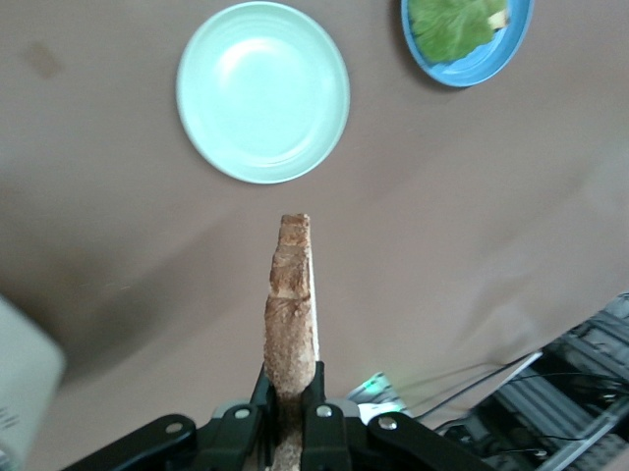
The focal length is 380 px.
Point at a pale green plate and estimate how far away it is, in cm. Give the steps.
Location: (262, 82)
Opposite edges: (177, 92), (349, 92)
Size in pixels = 349 - 177 = 172 px
Actual size ≈ 20.3 cm
Distance = focal length × actual size / size in pixels = 380 × 20.3 / 172 = 44.8 cm
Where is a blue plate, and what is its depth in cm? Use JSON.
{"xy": [486, 61], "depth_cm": 52.9}
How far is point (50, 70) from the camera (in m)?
0.384
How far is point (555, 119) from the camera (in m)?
0.621
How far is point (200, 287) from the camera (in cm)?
52.0
